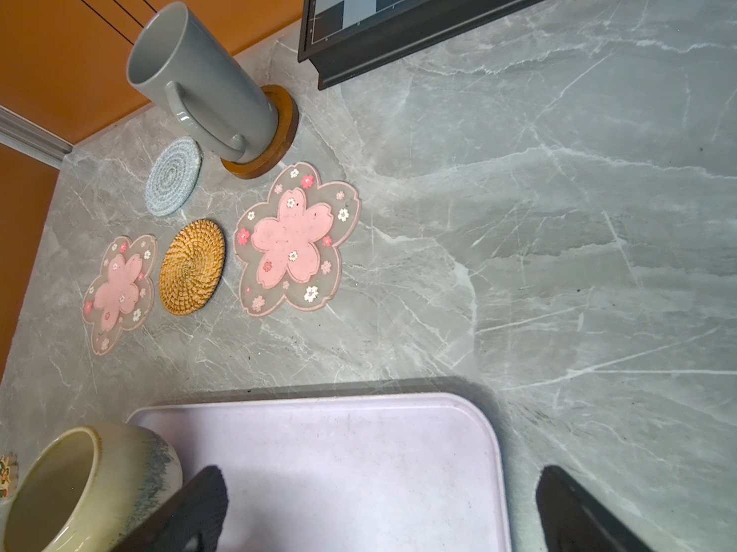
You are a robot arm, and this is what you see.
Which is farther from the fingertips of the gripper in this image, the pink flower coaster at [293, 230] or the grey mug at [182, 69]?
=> grey mug
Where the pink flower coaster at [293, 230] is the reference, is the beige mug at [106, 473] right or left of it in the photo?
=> left
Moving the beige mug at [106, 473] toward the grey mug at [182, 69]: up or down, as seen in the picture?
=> up
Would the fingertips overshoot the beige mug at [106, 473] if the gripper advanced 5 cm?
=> No
